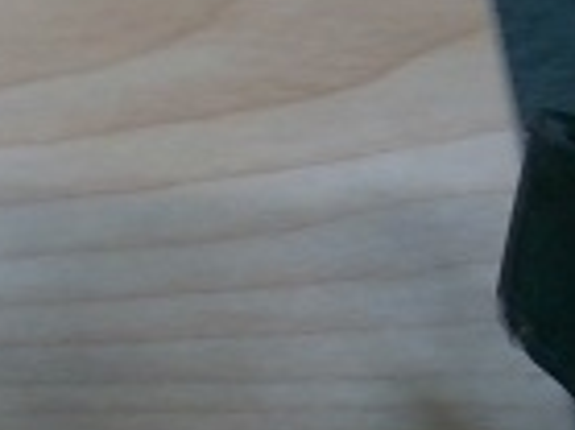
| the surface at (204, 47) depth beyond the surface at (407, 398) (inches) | 1.0 |
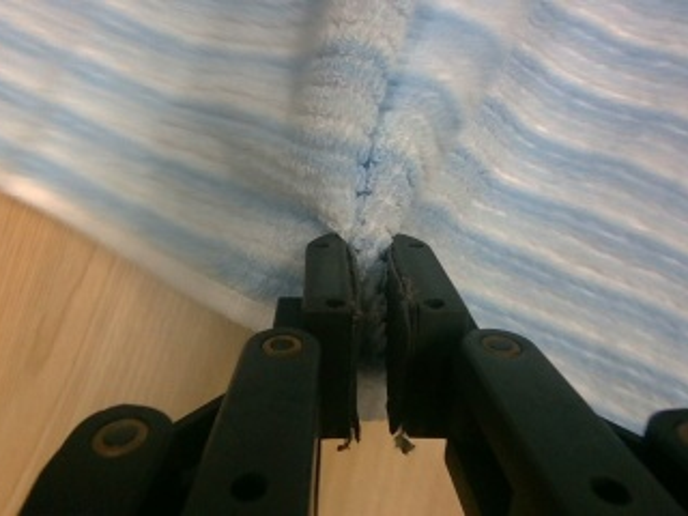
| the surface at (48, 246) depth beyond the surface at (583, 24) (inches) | 0.9 |
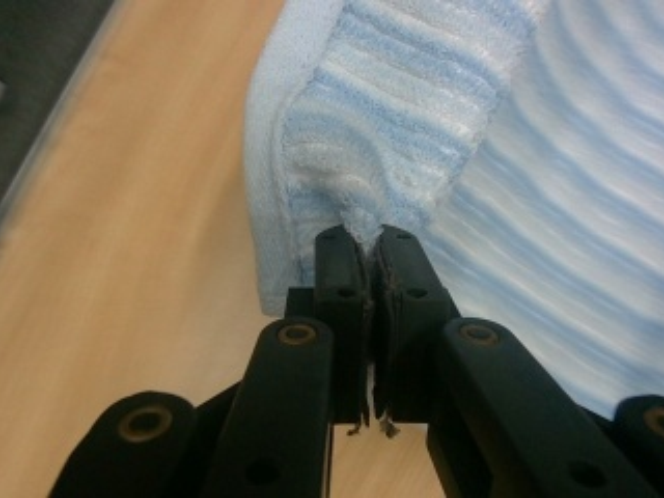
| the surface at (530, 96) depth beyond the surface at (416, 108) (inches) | 3.4 |
